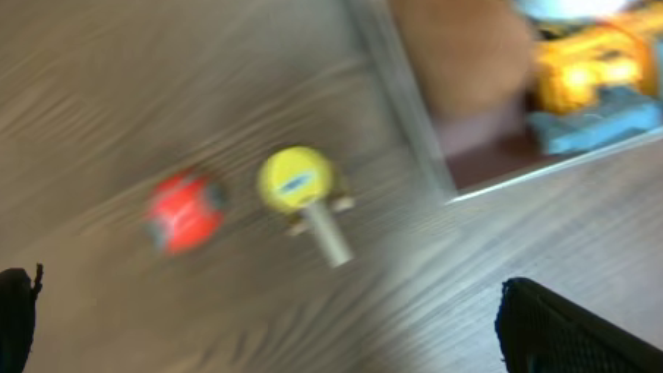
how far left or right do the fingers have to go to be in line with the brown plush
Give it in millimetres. 116 to the right
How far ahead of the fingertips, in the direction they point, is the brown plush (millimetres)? 204
